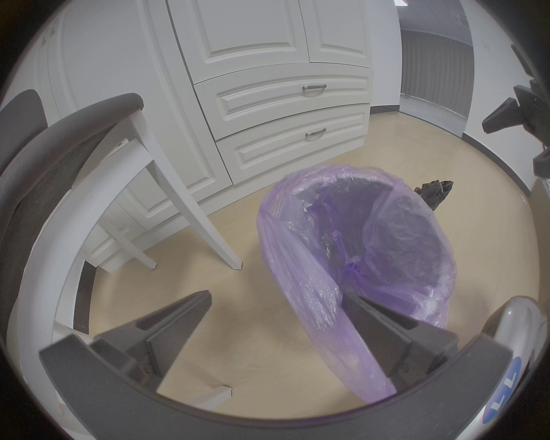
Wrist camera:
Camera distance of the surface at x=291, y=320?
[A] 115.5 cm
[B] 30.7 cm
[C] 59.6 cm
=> [B]
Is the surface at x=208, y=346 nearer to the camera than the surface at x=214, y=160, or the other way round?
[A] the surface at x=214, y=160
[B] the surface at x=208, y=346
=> [B]
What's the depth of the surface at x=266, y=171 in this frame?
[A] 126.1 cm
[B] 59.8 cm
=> [B]
